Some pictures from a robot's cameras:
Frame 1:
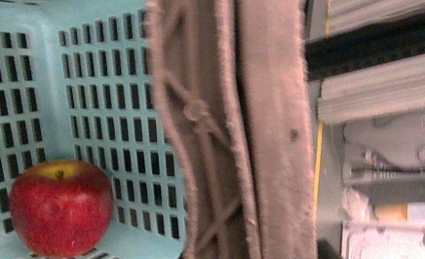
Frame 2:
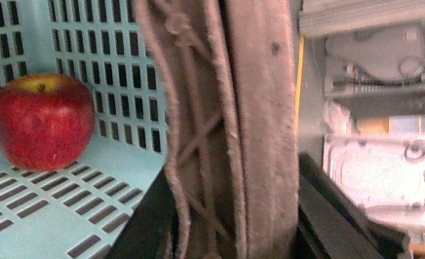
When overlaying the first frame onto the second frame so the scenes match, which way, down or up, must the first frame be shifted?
up
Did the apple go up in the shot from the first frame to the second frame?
yes
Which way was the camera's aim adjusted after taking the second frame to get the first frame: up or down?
up
